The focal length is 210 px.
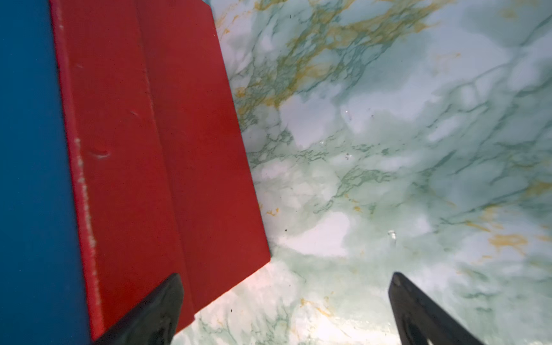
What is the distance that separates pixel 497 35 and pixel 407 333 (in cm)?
13.7

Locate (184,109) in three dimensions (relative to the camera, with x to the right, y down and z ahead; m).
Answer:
(-0.064, -0.041, 0.148)

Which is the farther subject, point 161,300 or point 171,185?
point 171,185

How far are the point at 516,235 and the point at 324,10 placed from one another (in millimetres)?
167

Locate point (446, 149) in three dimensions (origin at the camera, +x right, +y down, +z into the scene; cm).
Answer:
(9.5, -1.2, 11.7)

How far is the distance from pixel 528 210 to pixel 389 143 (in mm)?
69

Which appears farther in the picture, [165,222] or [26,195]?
[165,222]

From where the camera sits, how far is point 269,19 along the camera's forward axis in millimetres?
174

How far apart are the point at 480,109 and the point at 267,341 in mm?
222

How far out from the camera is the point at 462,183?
11.4cm

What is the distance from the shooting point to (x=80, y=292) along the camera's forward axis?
9.3cm

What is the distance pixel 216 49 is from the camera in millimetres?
195

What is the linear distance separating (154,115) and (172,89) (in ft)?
0.086

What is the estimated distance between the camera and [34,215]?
8.8cm

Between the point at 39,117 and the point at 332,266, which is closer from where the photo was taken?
the point at 39,117

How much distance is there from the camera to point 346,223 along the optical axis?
14.9 cm

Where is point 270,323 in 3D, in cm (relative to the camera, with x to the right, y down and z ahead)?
(-0.5, 12.2, 19.2)

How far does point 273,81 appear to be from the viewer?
0.176 meters

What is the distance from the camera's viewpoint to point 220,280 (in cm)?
14.0

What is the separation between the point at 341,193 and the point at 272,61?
114 mm

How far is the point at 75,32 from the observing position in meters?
0.106
